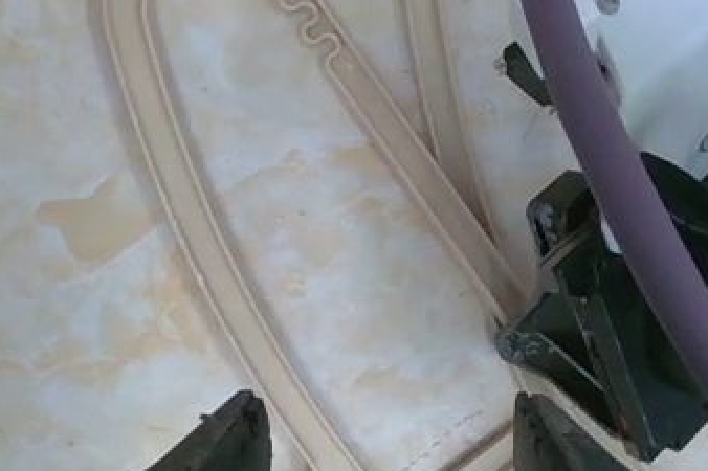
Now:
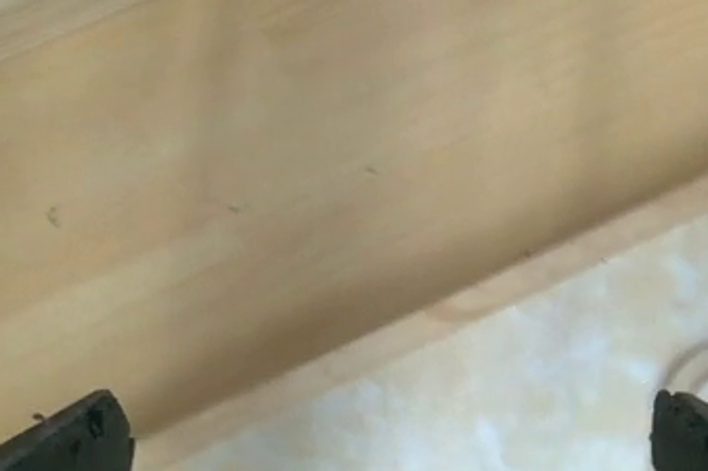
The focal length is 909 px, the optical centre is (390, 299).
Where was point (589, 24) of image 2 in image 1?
out of view
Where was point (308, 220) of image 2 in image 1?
out of view
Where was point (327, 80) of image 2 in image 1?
out of view
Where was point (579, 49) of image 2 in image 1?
out of view
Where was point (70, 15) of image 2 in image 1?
out of view
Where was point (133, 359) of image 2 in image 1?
out of view
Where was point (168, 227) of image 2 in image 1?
out of view
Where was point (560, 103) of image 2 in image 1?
out of view
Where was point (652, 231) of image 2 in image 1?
out of view
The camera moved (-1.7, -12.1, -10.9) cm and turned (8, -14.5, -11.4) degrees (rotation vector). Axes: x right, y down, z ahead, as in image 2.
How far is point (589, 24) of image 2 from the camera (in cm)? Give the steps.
Same point in image 1: out of view, so can't triangulate
Depth ≈ 48.4 cm
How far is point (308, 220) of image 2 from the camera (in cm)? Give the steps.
Same point in image 1: out of view, so can't triangulate
Depth ≈ 46.7 cm
